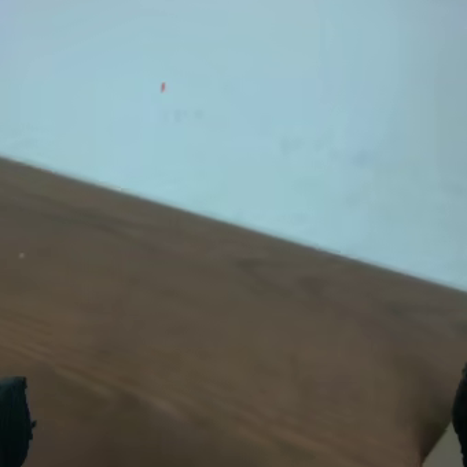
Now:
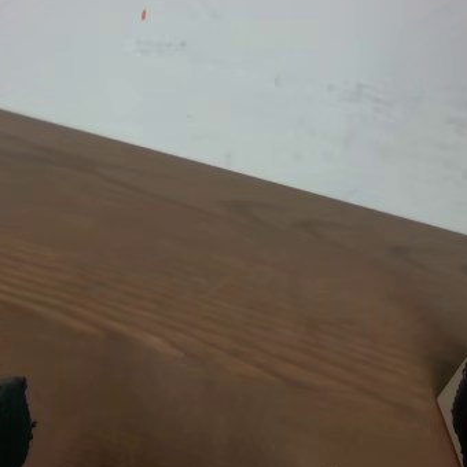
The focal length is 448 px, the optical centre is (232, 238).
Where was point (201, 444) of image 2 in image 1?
out of view
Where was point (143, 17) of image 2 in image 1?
[163, 86]
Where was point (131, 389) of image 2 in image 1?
[142, 452]
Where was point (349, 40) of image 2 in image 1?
[351, 114]
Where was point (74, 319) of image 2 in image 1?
[94, 382]
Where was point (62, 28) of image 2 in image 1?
[89, 97]
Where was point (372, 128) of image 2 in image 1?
[374, 192]
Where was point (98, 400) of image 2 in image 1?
[113, 462]
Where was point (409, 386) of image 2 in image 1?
[397, 452]
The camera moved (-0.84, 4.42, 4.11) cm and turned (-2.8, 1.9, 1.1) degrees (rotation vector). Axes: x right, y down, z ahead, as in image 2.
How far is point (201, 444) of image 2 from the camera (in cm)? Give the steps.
Match in image 1: out of view, so can't triangulate
Depth by eye ≈ 27.1 cm
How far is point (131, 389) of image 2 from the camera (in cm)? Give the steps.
Match in image 1: (142, 452)
Lens distortion: small
Without the rotation = (142, 452) rotated by (2.8, -1.9, -1.1) degrees = (132, 429)
Disparity in y = 429 - 389 = 40 px
Pixels from centre = 429 - 238 = 191 px
Depth = (focal length · move down - pixels from centre · move ahead) / disparity = (448 · 4.42 - 191 · 4.11) / 40 = (1980.16 - 785.01) / 40 = 1195.15 / 40 = 29.9 cm
